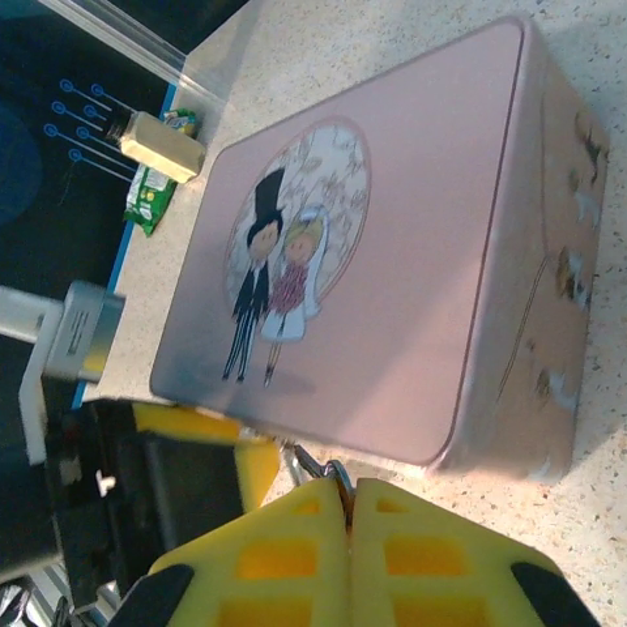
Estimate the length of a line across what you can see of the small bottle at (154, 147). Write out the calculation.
Physical span ≈ 5.0 cm
Edges: (146, 164), (166, 125)
Span in the image = √((166 - 146)² + (164 - 125)²) = 44 px
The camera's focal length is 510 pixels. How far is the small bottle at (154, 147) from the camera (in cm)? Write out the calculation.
Distance = focal length · physical span / span in the image = 510 · 5.0 / 44 = 58.0 cm
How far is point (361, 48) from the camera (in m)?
0.431
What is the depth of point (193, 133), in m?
0.665
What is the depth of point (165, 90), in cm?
84.3
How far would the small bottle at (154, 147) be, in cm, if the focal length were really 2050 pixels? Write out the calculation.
Distance = focal length · physical span / span in the image = 2050 · 5.0 / 44 = 233.0 cm
